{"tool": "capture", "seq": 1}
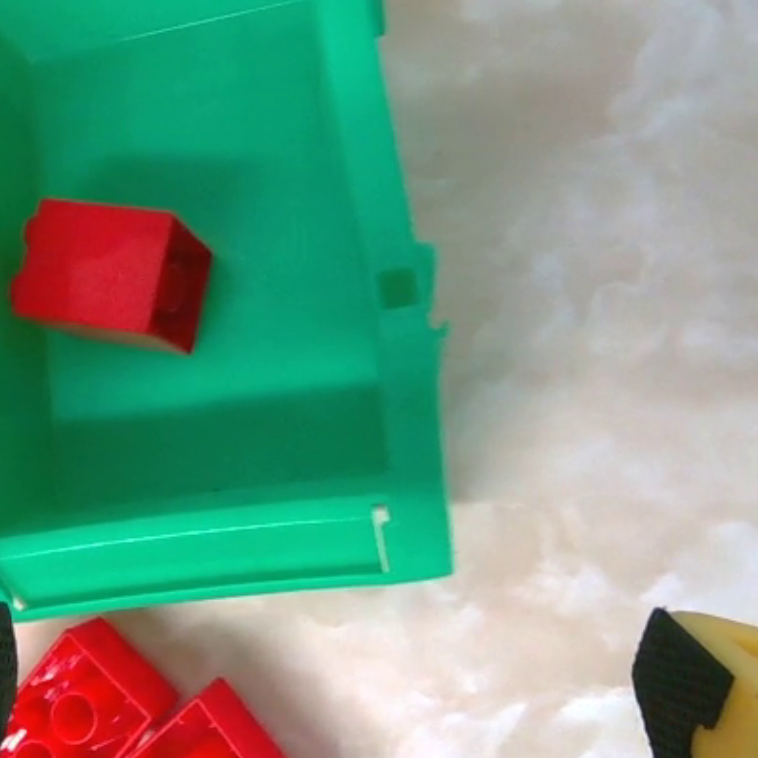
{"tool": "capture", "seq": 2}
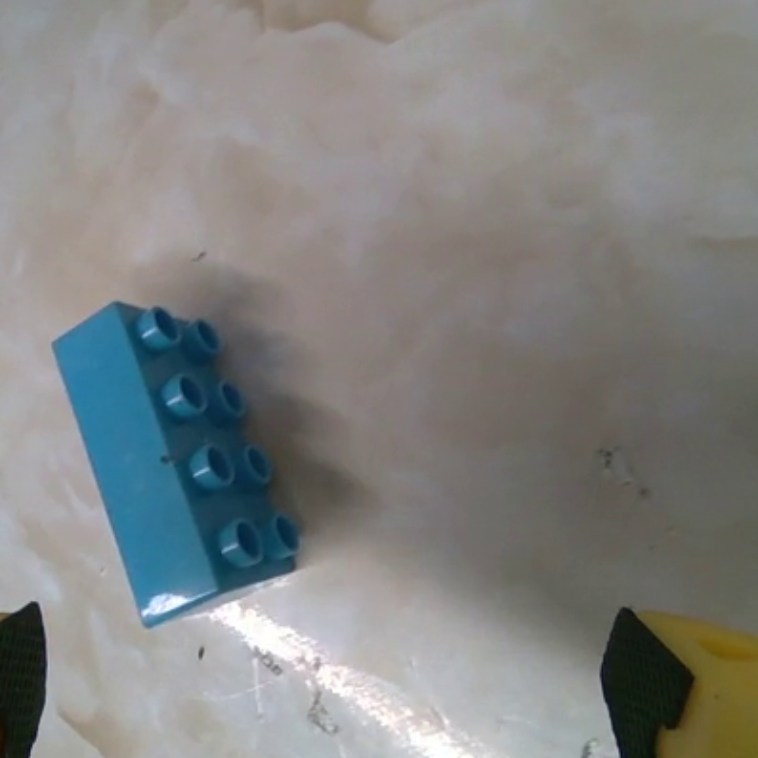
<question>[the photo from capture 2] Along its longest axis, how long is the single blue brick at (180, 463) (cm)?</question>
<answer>Based on the photo, the length of the single blue brick at (180, 463) is estimated at 6.3 cm.</answer>
